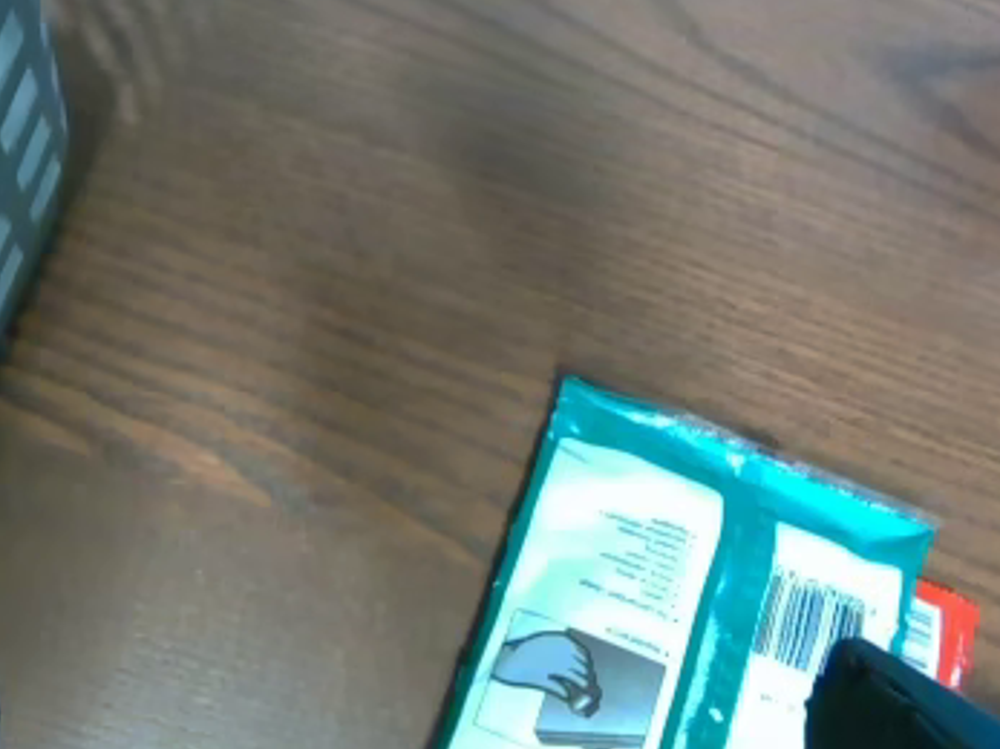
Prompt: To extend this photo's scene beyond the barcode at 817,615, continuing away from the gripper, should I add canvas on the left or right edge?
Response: Right

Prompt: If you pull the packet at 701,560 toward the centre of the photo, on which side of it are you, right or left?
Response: Left

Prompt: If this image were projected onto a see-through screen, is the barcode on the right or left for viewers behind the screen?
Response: Left

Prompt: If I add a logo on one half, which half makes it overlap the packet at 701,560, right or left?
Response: Right

